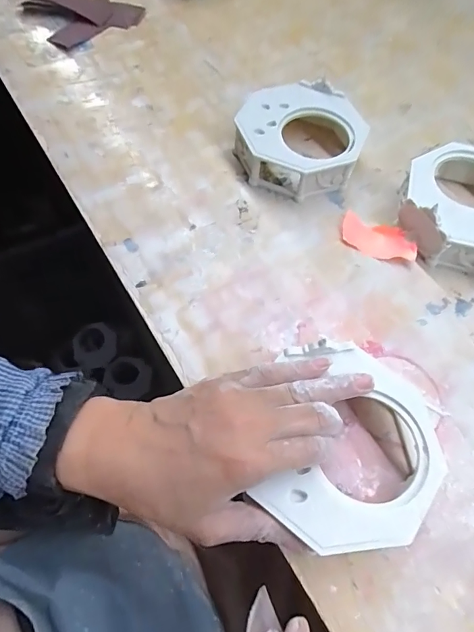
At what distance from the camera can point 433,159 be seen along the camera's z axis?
36.6 cm

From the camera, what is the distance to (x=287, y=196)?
387 millimetres

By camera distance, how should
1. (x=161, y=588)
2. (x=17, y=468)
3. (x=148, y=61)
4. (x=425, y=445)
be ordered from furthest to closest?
1. (x=148, y=61)
2. (x=161, y=588)
3. (x=425, y=445)
4. (x=17, y=468)

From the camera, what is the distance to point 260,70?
1.566 ft

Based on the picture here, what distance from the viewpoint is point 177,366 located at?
307 mm

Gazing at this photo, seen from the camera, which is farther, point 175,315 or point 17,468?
point 175,315

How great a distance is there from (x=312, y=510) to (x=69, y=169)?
354 mm

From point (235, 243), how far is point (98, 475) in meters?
0.21

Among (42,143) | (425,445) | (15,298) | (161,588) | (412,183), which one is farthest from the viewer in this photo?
(15,298)

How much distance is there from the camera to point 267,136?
1.236 ft

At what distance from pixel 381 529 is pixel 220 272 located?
8.33 inches

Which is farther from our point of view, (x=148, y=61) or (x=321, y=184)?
(x=148, y=61)

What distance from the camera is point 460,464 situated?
0.28 m

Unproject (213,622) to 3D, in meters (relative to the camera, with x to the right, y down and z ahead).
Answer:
(-0.019, 0.245, 0.336)

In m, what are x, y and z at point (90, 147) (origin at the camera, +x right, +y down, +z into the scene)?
(-0.140, -0.162, 0.403)

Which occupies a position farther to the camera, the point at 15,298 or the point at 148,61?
the point at 15,298

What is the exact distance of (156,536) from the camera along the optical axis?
13.36 inches

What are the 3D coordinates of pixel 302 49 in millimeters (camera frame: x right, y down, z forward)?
(79, -324, 511)

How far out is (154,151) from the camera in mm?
405

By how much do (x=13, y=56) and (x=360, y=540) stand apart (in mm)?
563

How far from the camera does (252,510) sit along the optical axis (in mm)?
231

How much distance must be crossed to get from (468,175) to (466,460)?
26.7 cm

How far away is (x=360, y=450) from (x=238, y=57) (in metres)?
0.44
